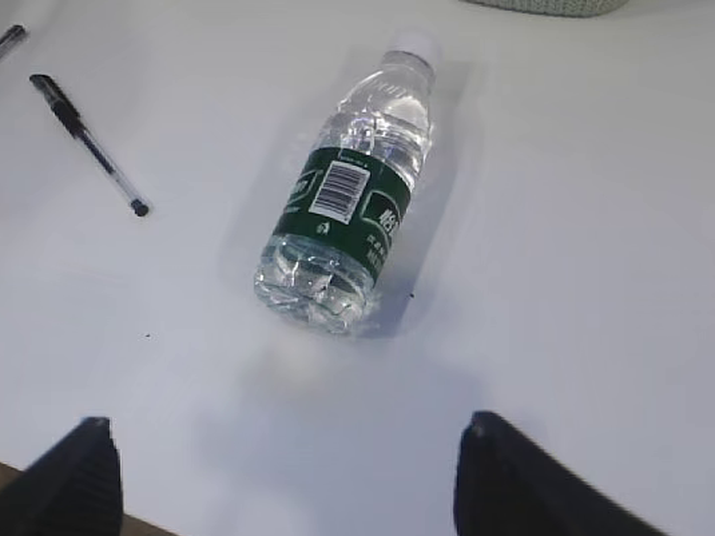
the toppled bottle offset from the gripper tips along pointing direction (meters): 0.219
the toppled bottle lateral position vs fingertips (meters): right by 0.036
